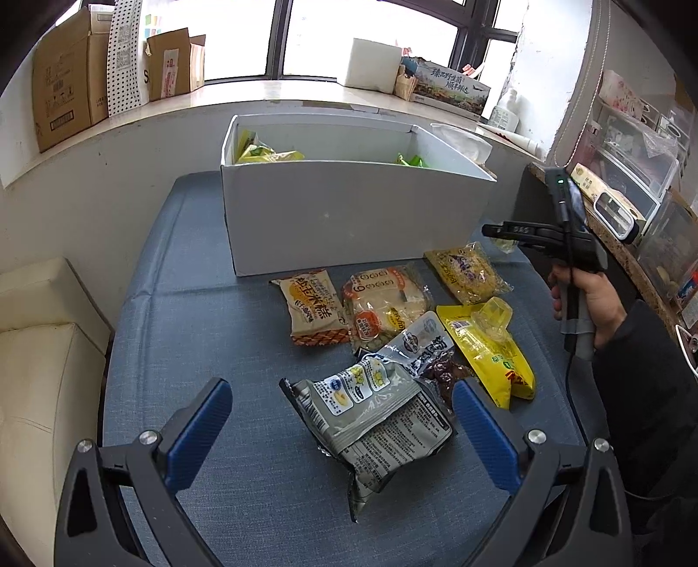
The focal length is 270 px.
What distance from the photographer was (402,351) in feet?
0.746

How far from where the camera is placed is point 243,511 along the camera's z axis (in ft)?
0.426

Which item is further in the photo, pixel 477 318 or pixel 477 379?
pixel 477 318

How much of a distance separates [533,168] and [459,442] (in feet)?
2.376

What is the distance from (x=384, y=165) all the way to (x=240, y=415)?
23.1 cm

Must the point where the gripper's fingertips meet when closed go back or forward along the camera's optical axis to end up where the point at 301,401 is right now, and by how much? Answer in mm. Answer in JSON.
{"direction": "forward", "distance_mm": 23}

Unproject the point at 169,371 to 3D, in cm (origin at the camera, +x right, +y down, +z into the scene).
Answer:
(-14.4, 5.7, 18.2)

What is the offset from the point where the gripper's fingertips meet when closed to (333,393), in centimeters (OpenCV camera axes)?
(-0.6, 1.9, 2.0)

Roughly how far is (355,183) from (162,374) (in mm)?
228

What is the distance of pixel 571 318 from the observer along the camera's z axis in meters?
0.227

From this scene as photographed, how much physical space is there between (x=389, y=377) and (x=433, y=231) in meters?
0.185

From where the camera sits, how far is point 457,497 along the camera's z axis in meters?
0.154

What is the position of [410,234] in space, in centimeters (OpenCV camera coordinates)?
(7.2, -7.4, 28.2)

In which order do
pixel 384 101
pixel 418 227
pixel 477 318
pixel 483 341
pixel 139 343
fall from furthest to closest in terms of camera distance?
pixel 384 101, pixel 418 227, pixel 477 318, pixel 483 341, pixel 139 343

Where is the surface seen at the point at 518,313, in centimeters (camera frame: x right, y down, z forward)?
(22.2, 1.4, 29.1)

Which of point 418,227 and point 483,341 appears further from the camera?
point 418,227

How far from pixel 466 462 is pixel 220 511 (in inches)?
7.47

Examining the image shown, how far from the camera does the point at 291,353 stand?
0.709ft

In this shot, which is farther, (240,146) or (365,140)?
(365,140)

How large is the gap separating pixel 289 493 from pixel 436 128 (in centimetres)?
53.3

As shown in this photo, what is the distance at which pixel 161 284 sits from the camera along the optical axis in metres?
0.234

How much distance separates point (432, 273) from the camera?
30.5cm

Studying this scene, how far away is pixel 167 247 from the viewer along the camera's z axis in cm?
26.9

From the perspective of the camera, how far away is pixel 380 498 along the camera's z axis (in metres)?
0.151

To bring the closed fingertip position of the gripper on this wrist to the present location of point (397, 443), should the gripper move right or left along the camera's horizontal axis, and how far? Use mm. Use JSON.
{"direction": "right", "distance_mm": 32}

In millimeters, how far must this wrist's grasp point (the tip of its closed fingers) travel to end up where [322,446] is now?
51

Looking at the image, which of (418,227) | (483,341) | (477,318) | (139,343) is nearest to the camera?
(139,343)
